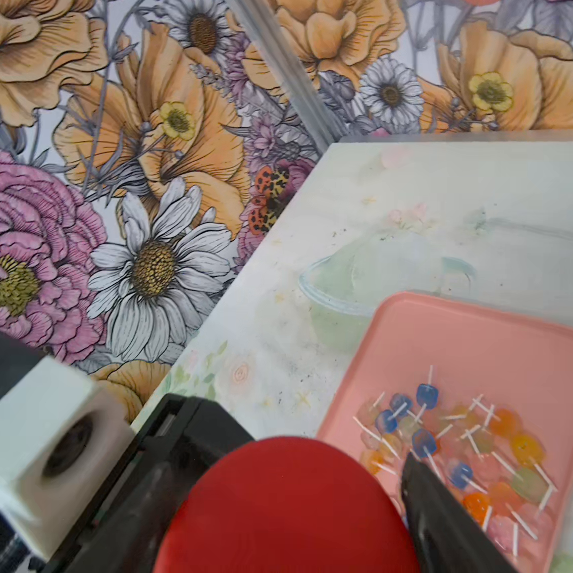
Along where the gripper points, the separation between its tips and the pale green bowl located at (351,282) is 15.3 in.
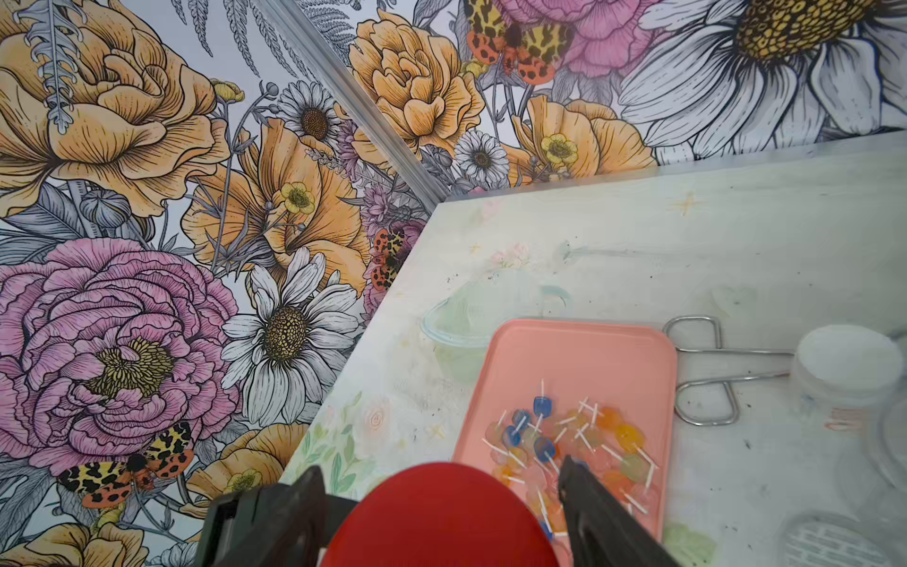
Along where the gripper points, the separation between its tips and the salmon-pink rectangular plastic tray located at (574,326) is 11.1 in.
